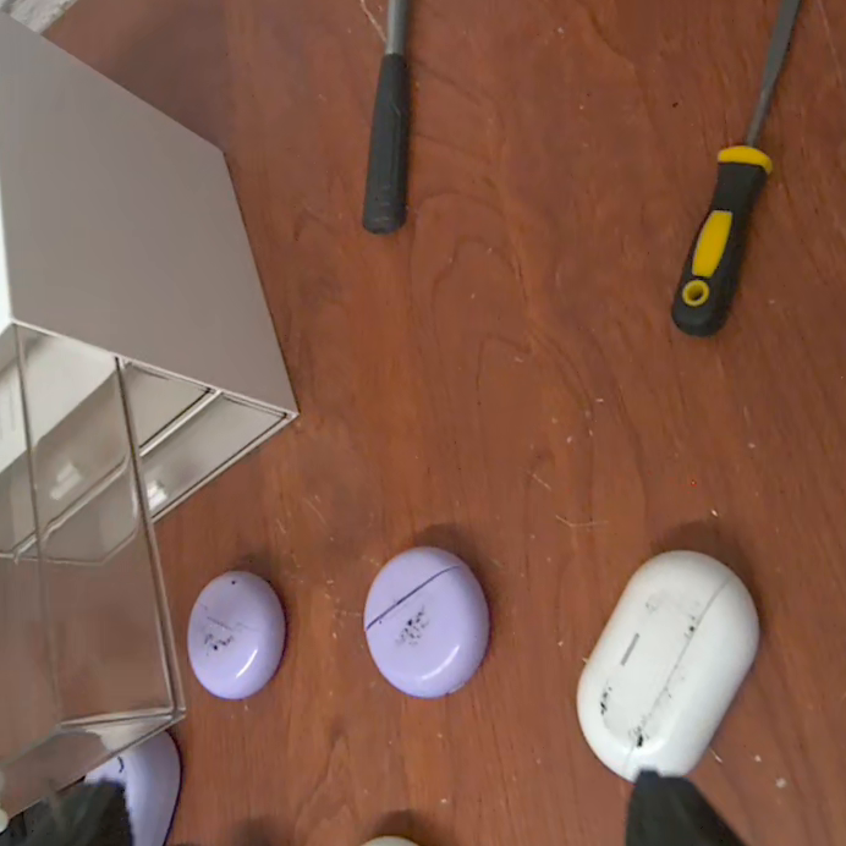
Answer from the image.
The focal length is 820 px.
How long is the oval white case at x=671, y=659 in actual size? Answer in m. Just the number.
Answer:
0.066
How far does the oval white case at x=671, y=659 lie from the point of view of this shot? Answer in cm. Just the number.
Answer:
24.1
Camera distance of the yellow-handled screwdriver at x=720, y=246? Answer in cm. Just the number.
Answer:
27.4
